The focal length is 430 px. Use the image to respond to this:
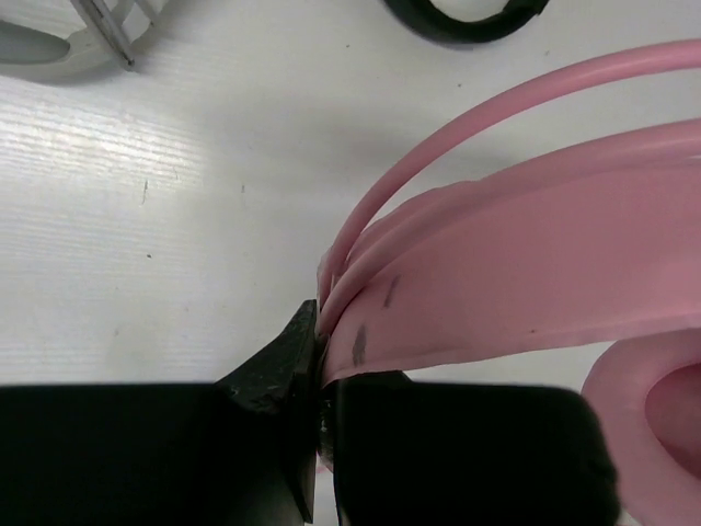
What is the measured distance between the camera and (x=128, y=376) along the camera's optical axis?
1.033 feet

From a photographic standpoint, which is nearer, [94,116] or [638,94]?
[94,116]

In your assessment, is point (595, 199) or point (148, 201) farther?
point (148, 201)

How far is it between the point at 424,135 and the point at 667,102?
252mm

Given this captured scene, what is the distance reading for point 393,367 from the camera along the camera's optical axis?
0.083 meters

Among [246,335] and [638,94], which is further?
[638,94]

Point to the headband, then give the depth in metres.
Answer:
[526,296], 0.077 metres

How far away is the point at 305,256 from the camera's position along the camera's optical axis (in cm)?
33.3

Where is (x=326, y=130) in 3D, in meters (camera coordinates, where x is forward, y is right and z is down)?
(0.314, -0.017, -0.099)

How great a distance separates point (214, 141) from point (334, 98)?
91 millimetres

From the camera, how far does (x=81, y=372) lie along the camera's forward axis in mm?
304

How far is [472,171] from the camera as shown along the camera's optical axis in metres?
0.356

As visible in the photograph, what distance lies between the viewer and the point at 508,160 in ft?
1.195

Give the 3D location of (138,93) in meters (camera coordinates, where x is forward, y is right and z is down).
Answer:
(0.273, -0.136, -0.111)

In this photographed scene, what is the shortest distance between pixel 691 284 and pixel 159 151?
0.962 feet

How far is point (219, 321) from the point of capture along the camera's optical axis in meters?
0.325

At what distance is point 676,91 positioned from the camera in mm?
398

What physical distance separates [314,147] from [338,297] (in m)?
0.230
